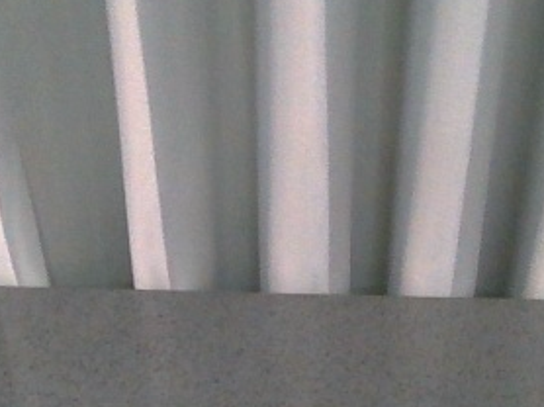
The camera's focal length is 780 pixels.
The spot at (x=184, y=179) lies at roughly 63 centimetres from the camera.
The distance between the camera and the spot at (x=59, y=304) comes out to 64 centimetres.
In camera coordinates, the spot at (x=276, y=190) has a depth of 62 centimetres.
Along the camera's viewing axis, the spot at (x=288, y=294) is 66 centimetres out.
The depth at the spot at (x=128, y=175) is 62 centimetres.
Seen from the camera, the spot at (x=137, y=290) lies at a depth of 66 centimetres.
The spot at (x=462, y=400) appears at a camera distance of 52 centimetres.
